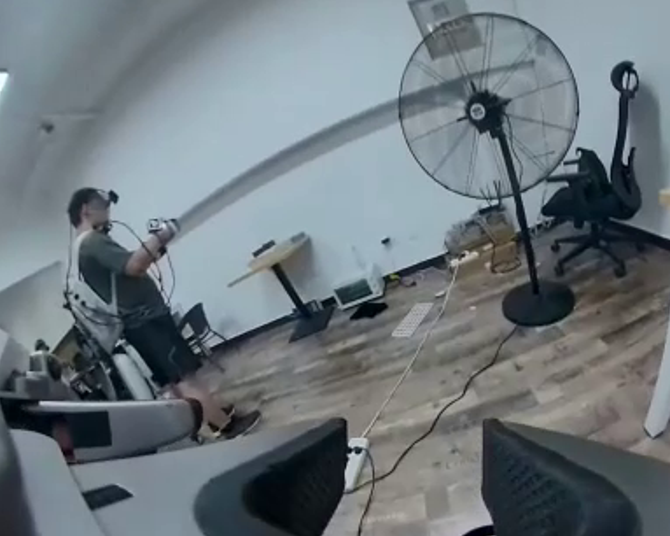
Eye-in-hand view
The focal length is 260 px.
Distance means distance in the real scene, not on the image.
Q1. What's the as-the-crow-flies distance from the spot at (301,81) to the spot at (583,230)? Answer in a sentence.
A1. The spot at (301,81) and the spot at (583,230) are 2.70m apart.

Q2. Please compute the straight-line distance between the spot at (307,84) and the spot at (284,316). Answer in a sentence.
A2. The segment joining the spot at (307,84) and the spot at (284,316) has a length of 2.33m.

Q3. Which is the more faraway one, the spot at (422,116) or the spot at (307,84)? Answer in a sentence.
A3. As for the spot at (422,116) and the spot at (307,84), the farther away is the spot at (307,84).

